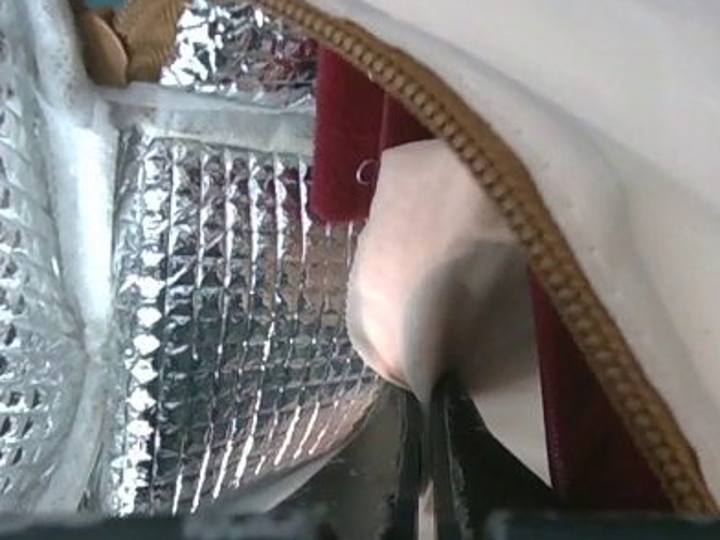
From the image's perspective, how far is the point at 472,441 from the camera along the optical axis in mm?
100

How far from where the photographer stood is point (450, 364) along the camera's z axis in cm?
13.1

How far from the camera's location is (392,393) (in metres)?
0.126

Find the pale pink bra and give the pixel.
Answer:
(423, 258)

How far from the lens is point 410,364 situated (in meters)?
0.125

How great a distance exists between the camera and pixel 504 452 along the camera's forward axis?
0.096 meters

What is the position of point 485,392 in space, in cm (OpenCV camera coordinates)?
(2.5, 2.4, 14.0)

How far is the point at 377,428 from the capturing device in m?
0.108

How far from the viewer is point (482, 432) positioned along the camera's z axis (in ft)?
0.341

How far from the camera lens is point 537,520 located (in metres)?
0.033

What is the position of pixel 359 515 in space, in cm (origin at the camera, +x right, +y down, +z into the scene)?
(0.0, 2.6, 7.7)
